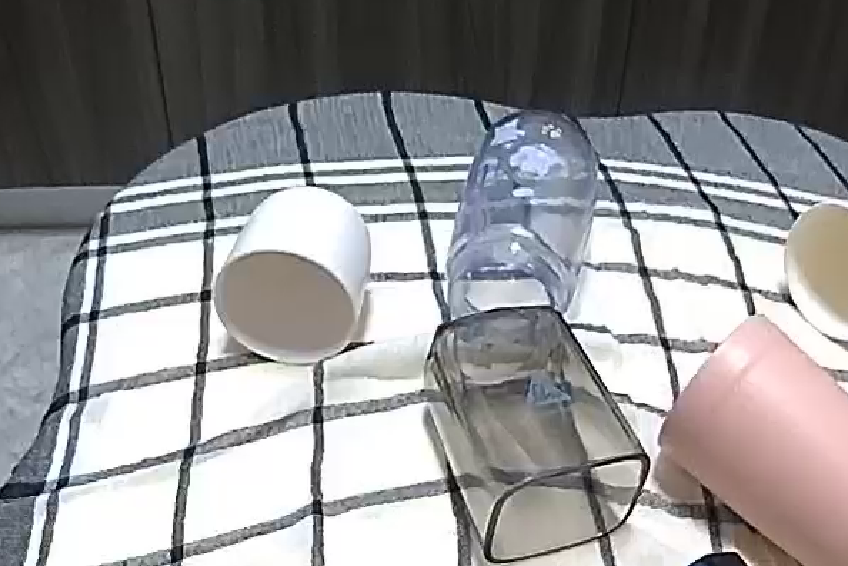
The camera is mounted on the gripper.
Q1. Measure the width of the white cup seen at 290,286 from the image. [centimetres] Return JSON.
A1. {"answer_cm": 6.2}

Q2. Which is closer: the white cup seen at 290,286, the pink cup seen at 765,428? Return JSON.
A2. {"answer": "pink cup"}

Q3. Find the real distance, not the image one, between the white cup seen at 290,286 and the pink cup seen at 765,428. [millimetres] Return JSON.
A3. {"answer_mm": 214}

